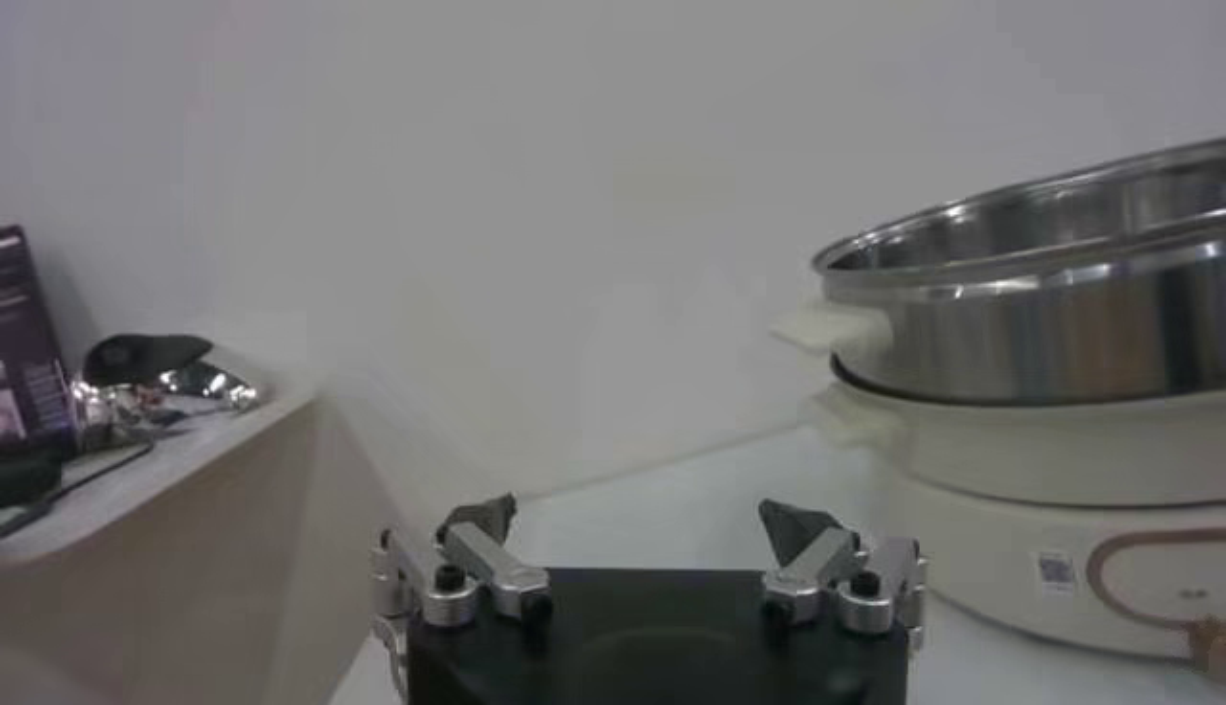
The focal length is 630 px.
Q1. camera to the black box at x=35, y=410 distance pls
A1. 0.705 metres.

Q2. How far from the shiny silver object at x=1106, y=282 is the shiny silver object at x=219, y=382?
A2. 0.751 metres.

